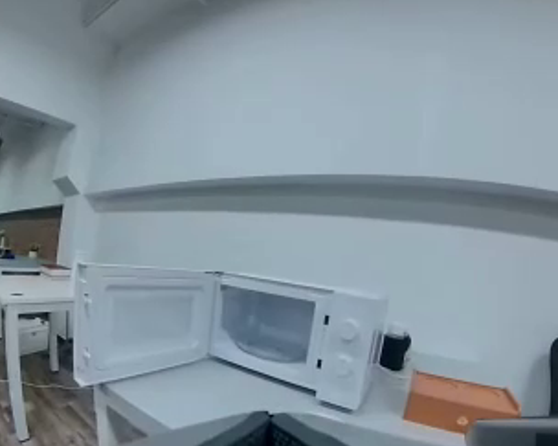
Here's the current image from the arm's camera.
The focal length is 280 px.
How far into the scene is point [382, 140], counting from the camera?
Answer: 1.19 metres
If I'm looking through this camera, how far away is point [349, 279]?
Answer: 1.27 metres
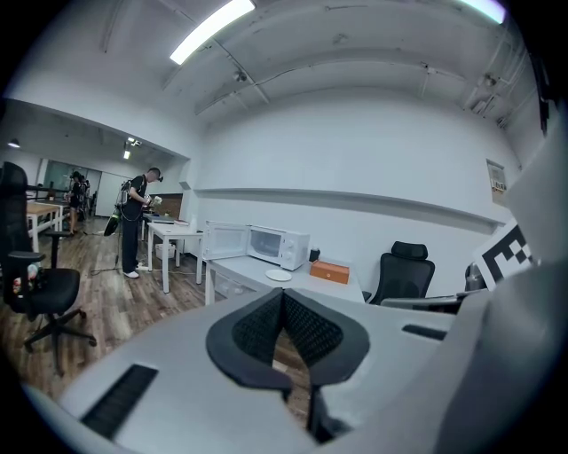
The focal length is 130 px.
How far into the scene is point [201, 228], counting from the camera?
Answer: 2.52 metres
If I'm looking through this camera, how far away is point [406, 211]?
Answer: 1.13 metres
